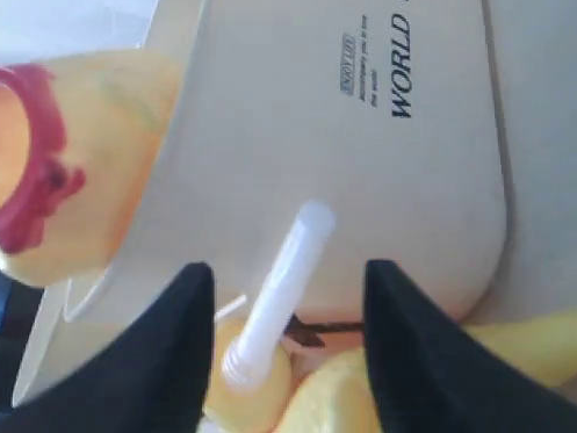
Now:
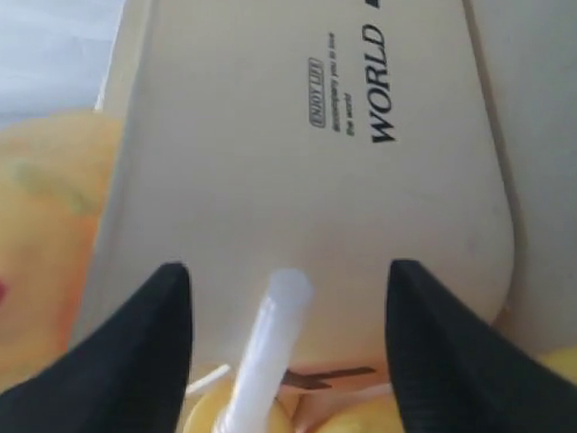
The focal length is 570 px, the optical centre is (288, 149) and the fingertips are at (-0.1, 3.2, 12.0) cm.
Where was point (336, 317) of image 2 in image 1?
[344, 263]
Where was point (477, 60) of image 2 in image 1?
[490, 63]
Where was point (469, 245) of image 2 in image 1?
[467, 220]
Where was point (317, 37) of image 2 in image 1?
[352, 17]
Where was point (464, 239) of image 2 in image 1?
[463, 213]
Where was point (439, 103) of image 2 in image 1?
[452, 93]
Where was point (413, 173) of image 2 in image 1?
[424, 148]
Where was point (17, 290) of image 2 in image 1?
[93, 185]
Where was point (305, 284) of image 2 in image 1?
[330, 215]
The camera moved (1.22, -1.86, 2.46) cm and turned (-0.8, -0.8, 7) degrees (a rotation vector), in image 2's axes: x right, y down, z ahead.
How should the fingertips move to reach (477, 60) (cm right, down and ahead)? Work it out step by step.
Match in image 1: (490, 63)
Lens distortion: small
With the camera's turn undone = (490, 63) rotated by (0.8, 0.8, -7) degrees = (487, 30)
Parallax in y = 30 - 60 = -30 px
Pixels from centre = 30 - 149 = -119 px
Depth = (focal length * move down - pixels from centre * move ahead) / parallax = (570 * (-1.86) - (-119) * 2.46) / (-30) = (-1060.2 - (-292.74)) / (-30) = -767.46 / (-30) = 25.6 cm
Right of the camera = (x - centre x) * depth / focal length = (477 - 288) * 25.6 / 570 = 8.5 cm
Down from the camera = (y - centre y) * depth / focal length = (60 - 149) * 25.6 / 570 = -4.0 cm
Offset = (right, down, depth) - fingertips = (8.5, -4.0, 25.6) - (-0.1, 3.2, 12.0) = (8.6, -7.2, 13.6) cm
Between the fingers? no
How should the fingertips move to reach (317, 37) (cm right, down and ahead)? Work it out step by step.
Match in image 1: (352, 17)
Lens distortion: small
With the camera's turn undone = (352, 17) rotated by (0.8, 0.8, -7) degrees = (343, 1)
Parallax in y = 1 - 37 = -36 px
Pixels from centre = 1 - 149 = -148 px
Depth = (focal length * move down - pixels from centre * move ahead) / parallax = (570 * (-1.86) - (-148) * 2.46) / (-36) = (-1060.2 - (-364.08)) / (-36) = -696.12 / (-36) = 19.3 cm
Right of the camera = (x - centre x) * depth / focal length = (317 - 288) * 19.3 / 570 = 1.0 cm
Down from the camera = (y - centre y) * depth / focal length = (37 - 149) * 19.3 / 570 = -3.8 cm
Offset = (right, down, depth) - fingertips = (1.0, -3.8, 19.3) - (-0.1, 3.2, 12.0) = (1.1, -7.0, 7.3) cm
Between the fingers? no
